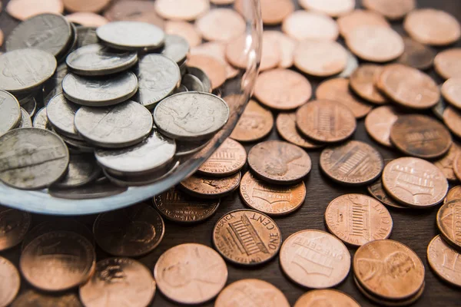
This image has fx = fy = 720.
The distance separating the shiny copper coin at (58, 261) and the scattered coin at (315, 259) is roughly 0.07 meters.
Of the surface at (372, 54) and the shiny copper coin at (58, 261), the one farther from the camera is the surface at (372, 54).
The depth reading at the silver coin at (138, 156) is 0.19 meters.
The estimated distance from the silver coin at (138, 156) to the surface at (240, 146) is 0.04 meters.
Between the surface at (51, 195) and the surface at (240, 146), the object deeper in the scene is the surface at (240, 146).
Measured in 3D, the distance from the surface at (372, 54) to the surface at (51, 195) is 0.13 meters.
